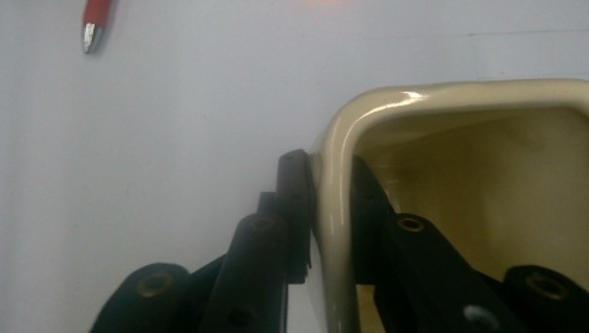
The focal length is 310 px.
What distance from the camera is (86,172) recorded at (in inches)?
6.83

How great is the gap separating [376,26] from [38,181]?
220 mm

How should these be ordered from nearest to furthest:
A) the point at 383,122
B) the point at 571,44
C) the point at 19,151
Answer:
1. the point at 383,122
2. the point at 19,151
3. the point at 571,44

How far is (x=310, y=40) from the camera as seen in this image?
19.0 cm

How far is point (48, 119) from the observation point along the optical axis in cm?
17.6

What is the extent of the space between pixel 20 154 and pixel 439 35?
261mm

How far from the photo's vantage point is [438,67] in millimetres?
193

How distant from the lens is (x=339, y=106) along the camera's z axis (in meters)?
0.186

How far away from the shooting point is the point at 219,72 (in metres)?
0.185

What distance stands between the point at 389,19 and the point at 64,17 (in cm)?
19.9

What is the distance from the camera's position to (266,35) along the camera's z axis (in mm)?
189

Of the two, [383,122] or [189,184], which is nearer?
[383,122]

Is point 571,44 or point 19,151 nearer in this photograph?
point 19,151

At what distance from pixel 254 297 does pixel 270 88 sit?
0.491ft

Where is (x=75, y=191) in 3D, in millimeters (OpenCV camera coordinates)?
(-123, 14, 172)

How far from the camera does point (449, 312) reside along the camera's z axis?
0.048 meters

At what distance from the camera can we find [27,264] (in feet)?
0.545

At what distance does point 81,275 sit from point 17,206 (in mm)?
53

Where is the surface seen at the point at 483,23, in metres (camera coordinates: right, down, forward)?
(0.123, -0.093, 0.198)

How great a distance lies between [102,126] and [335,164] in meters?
0.167

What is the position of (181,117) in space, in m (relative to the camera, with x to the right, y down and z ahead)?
(-0.066, -0.029, 0.180)

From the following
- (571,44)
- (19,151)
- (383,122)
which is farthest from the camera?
(571,44)
